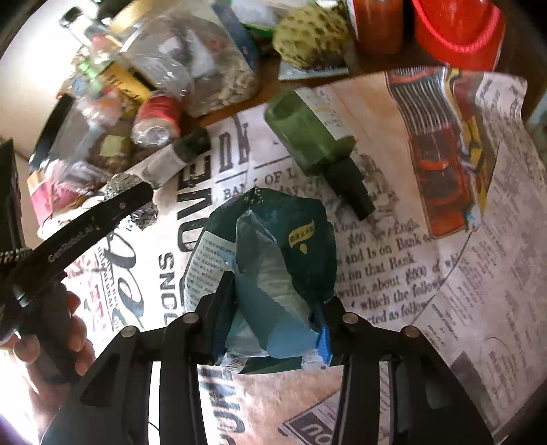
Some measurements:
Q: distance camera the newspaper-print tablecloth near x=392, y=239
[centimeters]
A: Maybe 11.4 cm.
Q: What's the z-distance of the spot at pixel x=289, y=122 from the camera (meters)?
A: It's roughly 0.118 m from the lens.
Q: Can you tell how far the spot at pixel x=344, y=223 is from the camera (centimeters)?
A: That's 12.7 cm.
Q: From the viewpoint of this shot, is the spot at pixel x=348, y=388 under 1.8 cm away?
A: No
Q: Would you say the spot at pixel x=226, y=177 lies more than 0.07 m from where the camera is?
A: Yes
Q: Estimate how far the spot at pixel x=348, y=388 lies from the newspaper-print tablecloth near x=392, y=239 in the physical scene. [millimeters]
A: The distance is about 97 mm.
